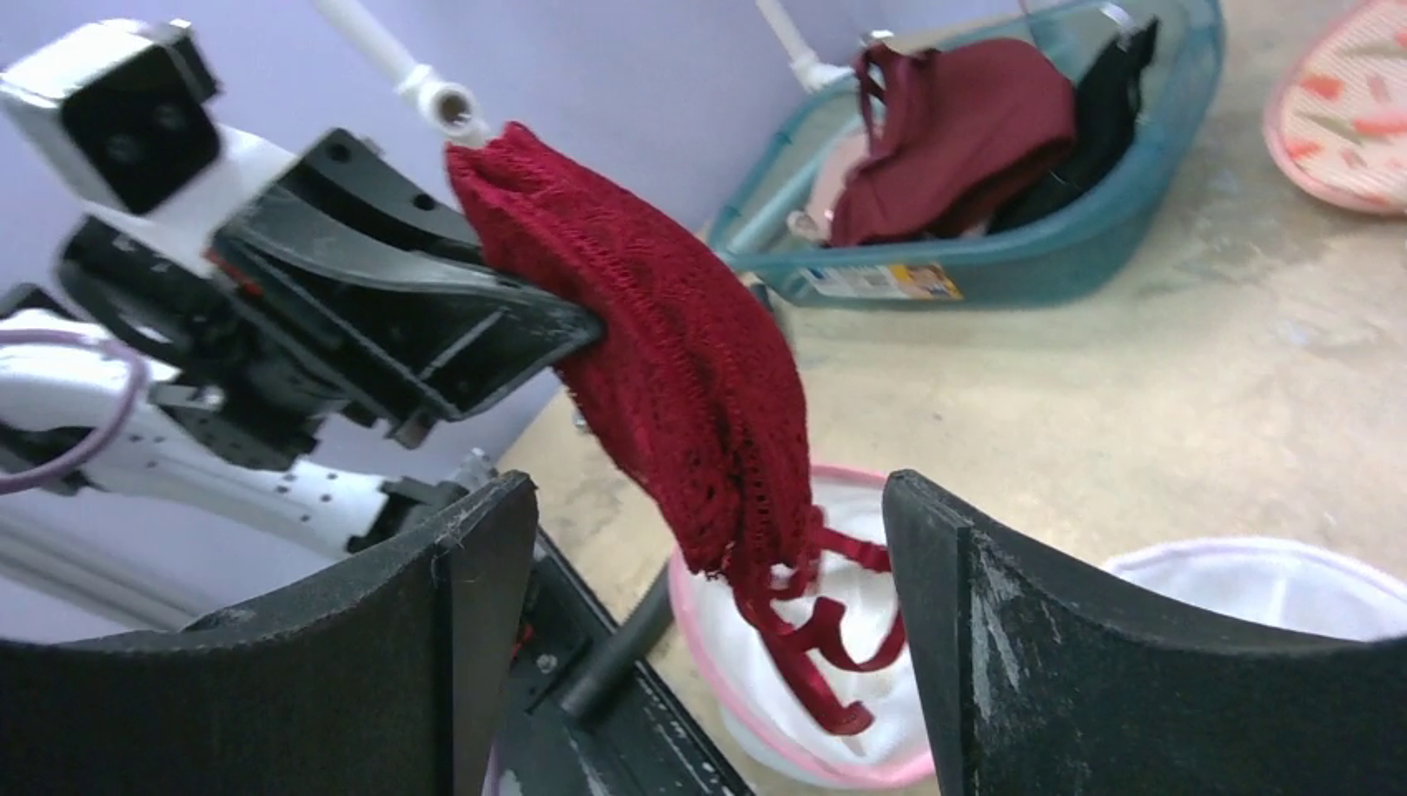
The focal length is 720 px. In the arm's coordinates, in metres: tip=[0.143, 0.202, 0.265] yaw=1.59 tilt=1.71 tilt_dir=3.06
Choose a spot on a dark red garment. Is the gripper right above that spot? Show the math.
Dark red garment: at (974, 133)
Where the gripper would land: (777, 546)
Gap right in the picture ≈ 0.100 m
Gap up in the picture ≈ 0.368 m
Picture right, in the arm's axes = (cos(yaw), sin(yaw)) = (cos(1.59), sin(1.59)) = (-0.019, 1.000)
Picture up, in the arm's axes = (-sin(yaw), cos(yaw)) = (-1.000, -0.019)
Move = gap right * picture right + gap up * picture up = 0.100 * (-0.019, 1.000) + 0.368 * (-1.000, -0.019) = (-0.370, 0.093) m
New position = tip + move = (0.143, 0.202) + (-0.370, 0.093) = (-0.227, 0.295) m
Length of the move = sqrt((-0.370)^2 + 0.093^2) = 0.382 m
Lined up (within 0.02 m)? 0.382 >= 0.02, so no
